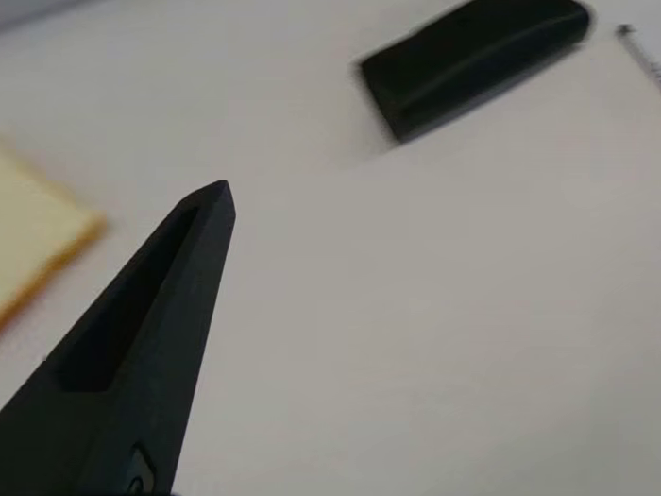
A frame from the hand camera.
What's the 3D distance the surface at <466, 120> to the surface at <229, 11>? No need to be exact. 8 inches
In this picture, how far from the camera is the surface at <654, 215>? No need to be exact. 16 inches
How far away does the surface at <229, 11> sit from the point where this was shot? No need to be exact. 19 inches
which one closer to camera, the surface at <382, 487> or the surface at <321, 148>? the surface at <382, 487>
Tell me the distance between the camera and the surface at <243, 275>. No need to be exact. 16 inches
